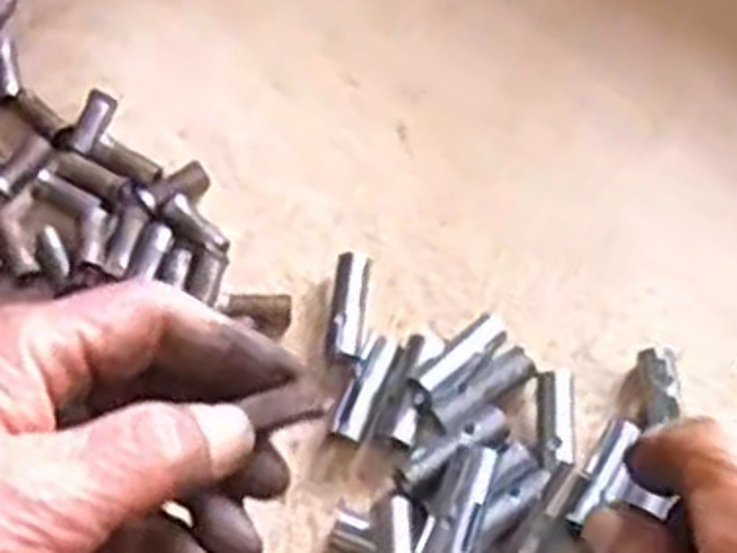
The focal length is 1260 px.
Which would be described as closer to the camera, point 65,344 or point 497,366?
point 65,344

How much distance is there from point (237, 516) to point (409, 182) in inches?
6.96

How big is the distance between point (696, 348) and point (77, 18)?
0.845 ft

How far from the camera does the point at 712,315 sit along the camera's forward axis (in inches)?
16.54

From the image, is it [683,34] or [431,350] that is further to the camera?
[683,34]

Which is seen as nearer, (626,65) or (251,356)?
(251,356)

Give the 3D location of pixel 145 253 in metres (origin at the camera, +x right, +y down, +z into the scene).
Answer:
(-0.076, -0.008, 0.429)

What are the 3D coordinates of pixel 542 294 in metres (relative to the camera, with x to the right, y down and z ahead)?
(0.059, 0.006, 0.426)

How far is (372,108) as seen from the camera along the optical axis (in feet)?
1.516

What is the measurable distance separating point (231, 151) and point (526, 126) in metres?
0.107

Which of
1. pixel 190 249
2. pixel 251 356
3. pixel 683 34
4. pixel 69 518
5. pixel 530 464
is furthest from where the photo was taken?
pixel 683 34

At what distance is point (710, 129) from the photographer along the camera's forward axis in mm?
455

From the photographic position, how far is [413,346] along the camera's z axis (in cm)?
41.0

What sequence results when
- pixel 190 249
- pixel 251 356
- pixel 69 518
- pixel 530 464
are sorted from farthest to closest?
pixel 190 249 → pixel 530 464 → pixel 251 356 → pixel 69 518

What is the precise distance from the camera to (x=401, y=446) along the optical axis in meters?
0.399

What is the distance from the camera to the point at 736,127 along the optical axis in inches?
17.94

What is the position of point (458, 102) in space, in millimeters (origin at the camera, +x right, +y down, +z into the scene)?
(33, -64, 463)

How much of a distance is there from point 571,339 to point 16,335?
0.202 meters

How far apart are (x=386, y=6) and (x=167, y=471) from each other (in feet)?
0.853

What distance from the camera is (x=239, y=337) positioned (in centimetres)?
30.4

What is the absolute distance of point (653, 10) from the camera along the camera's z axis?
0.484m

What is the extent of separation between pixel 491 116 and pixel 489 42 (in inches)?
1.30

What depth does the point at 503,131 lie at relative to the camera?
1.498ft
